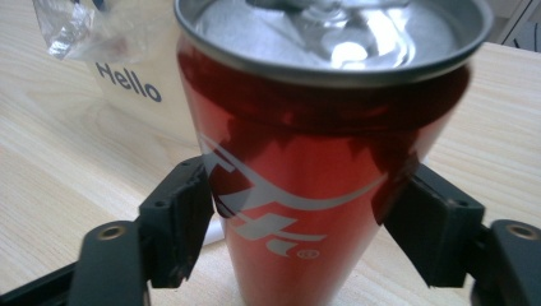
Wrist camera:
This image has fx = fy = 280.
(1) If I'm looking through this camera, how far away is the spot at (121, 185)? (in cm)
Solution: 20.0
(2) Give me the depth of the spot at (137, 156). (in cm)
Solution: 21.8
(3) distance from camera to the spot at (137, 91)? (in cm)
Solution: 20.9
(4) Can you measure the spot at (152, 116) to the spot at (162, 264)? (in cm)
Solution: 17.9
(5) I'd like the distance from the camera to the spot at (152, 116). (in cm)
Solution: 22.5
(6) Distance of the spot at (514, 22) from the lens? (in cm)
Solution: 120.0
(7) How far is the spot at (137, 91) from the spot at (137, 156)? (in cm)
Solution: 5.0
